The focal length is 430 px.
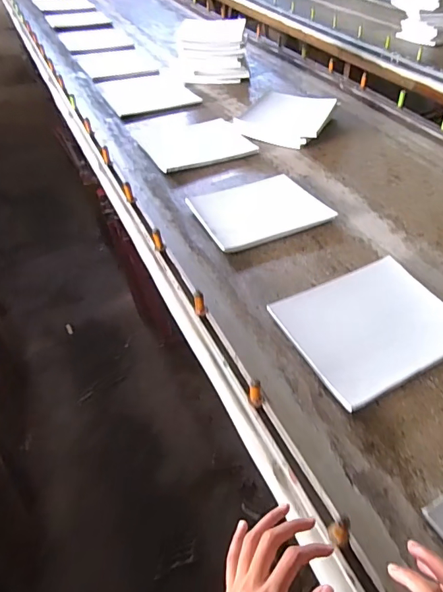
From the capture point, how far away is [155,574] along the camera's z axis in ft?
4.008

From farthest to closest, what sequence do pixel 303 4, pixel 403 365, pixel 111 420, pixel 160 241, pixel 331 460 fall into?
pixel 303 4 > pixel 111 420 > pixel 160 241 > pixel 403 365 > pixel 331 460

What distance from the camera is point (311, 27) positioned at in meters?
2.095

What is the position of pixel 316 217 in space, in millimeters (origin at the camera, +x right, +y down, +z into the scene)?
(205, -167, 897)

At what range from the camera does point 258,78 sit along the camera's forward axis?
162.3 cm

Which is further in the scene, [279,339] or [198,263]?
[198,263]

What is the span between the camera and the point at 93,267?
225.2cm

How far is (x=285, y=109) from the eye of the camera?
1.262m

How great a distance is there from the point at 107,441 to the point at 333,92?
1369mm

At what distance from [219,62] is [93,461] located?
1.378 metres

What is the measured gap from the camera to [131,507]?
128.3 cm

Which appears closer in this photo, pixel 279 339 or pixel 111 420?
pixel 279 339

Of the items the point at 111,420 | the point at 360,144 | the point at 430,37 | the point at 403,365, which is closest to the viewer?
the point at 403,365

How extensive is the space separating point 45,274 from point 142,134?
1226mm

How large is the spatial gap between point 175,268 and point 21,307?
1511mm

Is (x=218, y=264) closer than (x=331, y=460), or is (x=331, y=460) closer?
(x=331, y=460)

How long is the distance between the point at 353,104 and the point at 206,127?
50.4cm

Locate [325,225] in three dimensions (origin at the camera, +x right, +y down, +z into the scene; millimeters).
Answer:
(228, -152, 906)

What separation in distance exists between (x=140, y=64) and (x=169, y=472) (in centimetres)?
153.2

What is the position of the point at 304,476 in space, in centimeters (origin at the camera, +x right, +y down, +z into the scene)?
(9.9, 21.3, 49.8)

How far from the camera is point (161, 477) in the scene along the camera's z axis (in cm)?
133.8

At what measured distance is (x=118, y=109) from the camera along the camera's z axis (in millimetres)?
1438

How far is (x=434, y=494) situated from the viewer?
0.500 m
